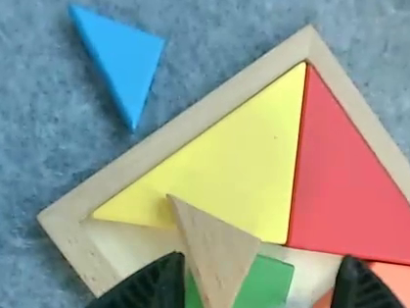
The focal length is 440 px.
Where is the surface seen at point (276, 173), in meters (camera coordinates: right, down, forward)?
(0.026, 0.007, 0.158)

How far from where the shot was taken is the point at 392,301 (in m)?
0.102

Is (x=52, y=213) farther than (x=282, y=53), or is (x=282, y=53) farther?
(x=282, y=53)

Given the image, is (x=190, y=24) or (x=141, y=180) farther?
(x=190, y=24)

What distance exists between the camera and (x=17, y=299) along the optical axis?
0.143 m

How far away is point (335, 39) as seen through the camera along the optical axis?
181 millimetres

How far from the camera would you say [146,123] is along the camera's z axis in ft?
0.526

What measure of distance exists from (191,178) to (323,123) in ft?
0.178

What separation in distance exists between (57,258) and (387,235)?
11.9 centimetres

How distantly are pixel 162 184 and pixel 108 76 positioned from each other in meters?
0.041

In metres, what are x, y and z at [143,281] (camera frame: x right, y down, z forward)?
(-0.015, 0.032, 0.108)

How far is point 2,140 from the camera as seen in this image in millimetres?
149

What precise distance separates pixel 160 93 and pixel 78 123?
0.101ft

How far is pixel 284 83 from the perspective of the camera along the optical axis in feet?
0.539

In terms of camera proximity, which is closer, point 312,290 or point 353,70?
point 312,290

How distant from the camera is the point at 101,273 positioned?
0.466 feet

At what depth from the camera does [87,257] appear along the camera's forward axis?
0.142 metres

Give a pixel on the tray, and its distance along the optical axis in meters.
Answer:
(184, 132), 0.154 meters
